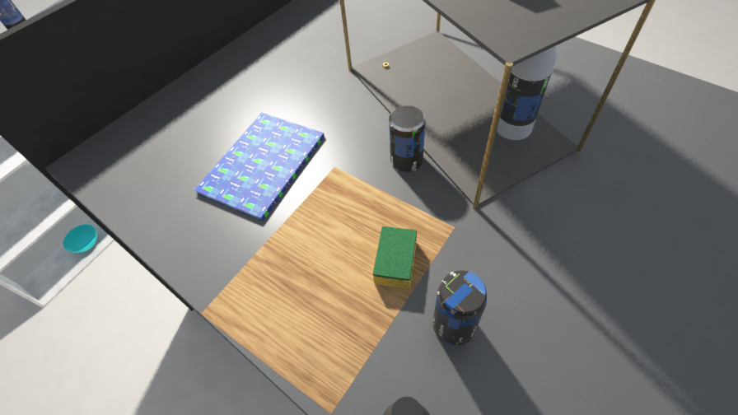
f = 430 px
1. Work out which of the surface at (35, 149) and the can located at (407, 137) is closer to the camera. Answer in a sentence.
Between the can located at (407, 137) and the surface at (35, 149), the nearer to the camera turns out to be the can located at (407, 137).
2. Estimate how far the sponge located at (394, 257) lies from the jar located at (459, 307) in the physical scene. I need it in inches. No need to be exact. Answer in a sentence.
The 3D distance between the jar located at (459, 307) and the sponge located at (394, 257) comes to 7 in.
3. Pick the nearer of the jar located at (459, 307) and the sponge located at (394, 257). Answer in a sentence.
Comparing how far the jar located at (459, 307) and the sponge located at (394, 257) are from the camera, the nearer is the jar.
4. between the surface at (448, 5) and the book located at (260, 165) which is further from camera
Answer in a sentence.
When the surface at (448, 5) and the book located at (260, 165) are compared by camera distance, the farther is the book located at (260, 165).
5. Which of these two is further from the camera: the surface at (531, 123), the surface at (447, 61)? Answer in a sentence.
Of the surface at (531, 123) and the surface at (447, 61), the one sitting further away is the surface at (447, 61).
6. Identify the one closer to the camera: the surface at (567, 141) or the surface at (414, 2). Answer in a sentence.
Comparing how far the surface at (567, 141) and the surface at (414, 2) are from the camera, the nearer is the surface at (567, 141).
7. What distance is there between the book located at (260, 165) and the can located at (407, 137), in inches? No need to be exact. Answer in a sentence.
The distance from the book located at (260, 165) to the can located at (407, 137) is 12 in.
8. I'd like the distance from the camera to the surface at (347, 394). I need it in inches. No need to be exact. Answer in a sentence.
In camera coordinates, the surface at (347, 394) has a depth of 25 in.
